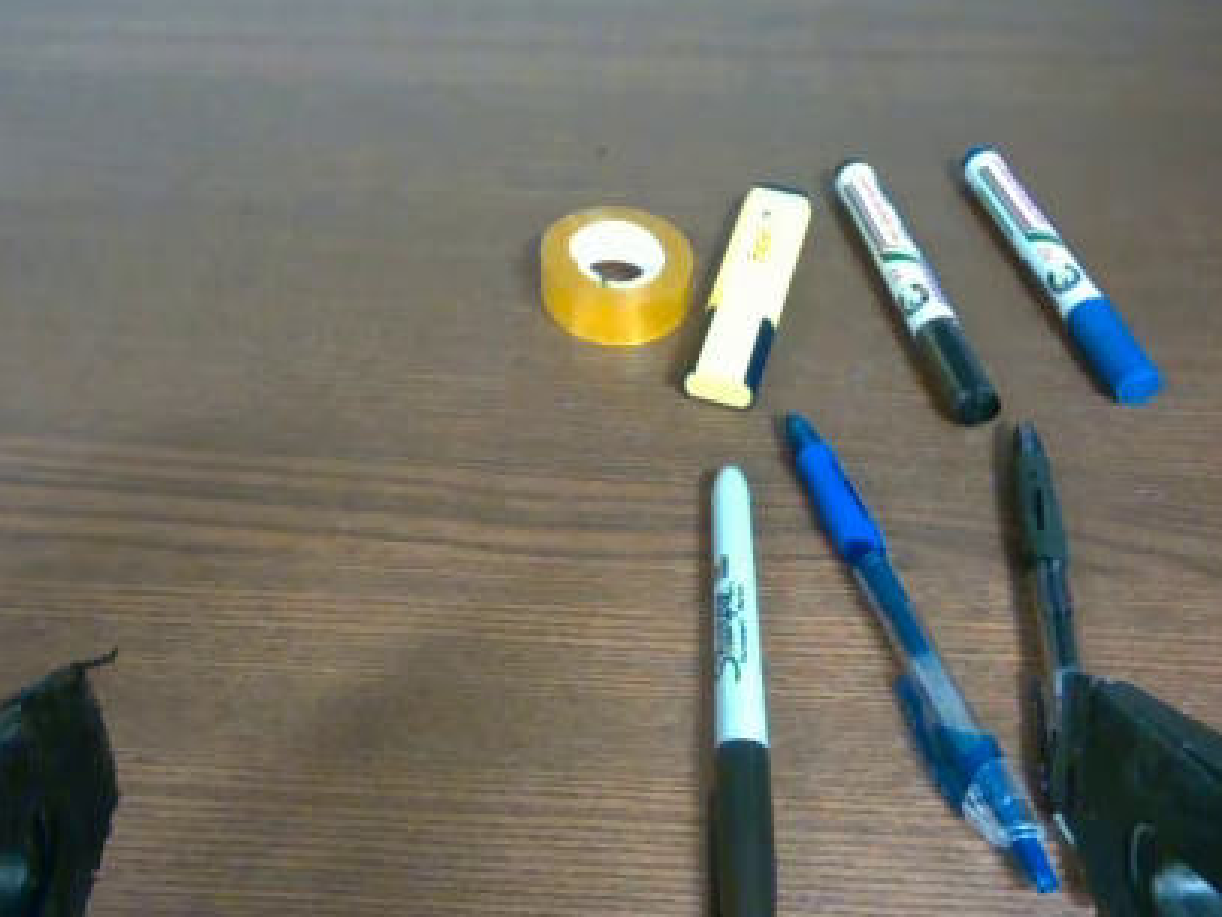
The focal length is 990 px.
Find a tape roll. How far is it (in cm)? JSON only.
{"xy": [618, 261], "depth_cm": 36.0}
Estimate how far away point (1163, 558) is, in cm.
28.0
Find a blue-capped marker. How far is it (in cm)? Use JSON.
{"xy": [1108, 346], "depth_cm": 32.8}
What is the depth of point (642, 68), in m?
0.483
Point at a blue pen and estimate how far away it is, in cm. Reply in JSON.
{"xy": [969, 764], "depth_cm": 22.6}
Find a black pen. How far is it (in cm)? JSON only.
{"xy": [1042, 528], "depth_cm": 27.5}
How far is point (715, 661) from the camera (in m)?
0.253
